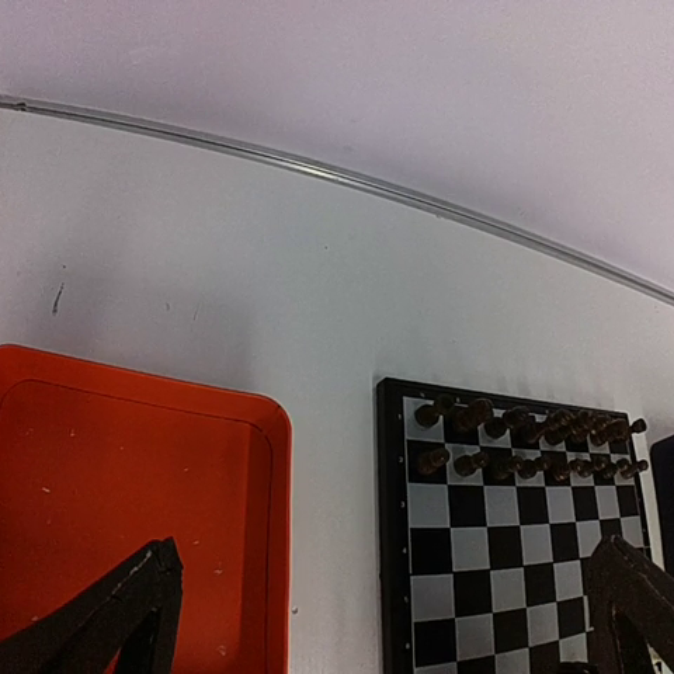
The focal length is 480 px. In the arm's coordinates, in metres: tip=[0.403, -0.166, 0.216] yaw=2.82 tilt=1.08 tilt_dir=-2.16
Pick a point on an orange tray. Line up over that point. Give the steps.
Orange tray: at (82, 459)
Where the gripper would land: (229, 582)
Offset right in the picture ≈ -0.100 m
Offset up in the picture ≈ 0.057 m
Picture right, in the arm's axes = (cos(yaw), sin(yaw)) = (cos(2.82), sin(2.82)) = (-0.949, 0.316)
Picture up, in the arm's axes = (-sin(yaw), cos(yaw)) = (-0.316, -0.949)
Move = offset right × picture right + offset up × picture up = -0.100 × (-0.949, 0.316) + 0.057 × (-0.316, -0.949) = (0.077, -0.086) m
New position = tip + move = (0.403, -0.166) + (0.077, -0.086) = (0.480, -0.252) m
Distance to move = √(0.077² + (-0.086)²) = 0.115 m
Lined up before the move (within 0.02 m)? 0.115 ≥ 0.02, so no
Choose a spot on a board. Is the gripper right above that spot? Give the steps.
Board: at (485, 555)
Where the gripper would land: (229, 582)
Offset right in the picture ≈ 0.173 m
Offset up in the picture ≈ 0.027 m
Picture right, in the arm's axes = (cos(yaw), sin(yaw)) = (cos(2.82), sin(2.82)) = (-0.949, 0.316)
Picture up, in the arm's axes = (-sin(yaw), cos(yaw)) = (-0.316, -0.949)
Move = offset right × picture right + offset up × picture up = 0.173 × (-0.949, 0.316) + 0.027 × (-0.316, -0.949) = (-0.173, 0.029) m
New position = tip + move = (0.403, -0.166) + (-0.173, 0.029) = (0.230, -0.137) m
Distance to move = √((-0.173)² + 0.029²) = 0.175 m
Lined up (within 0.02 m)? 0.175 ≥ 0.02, so no
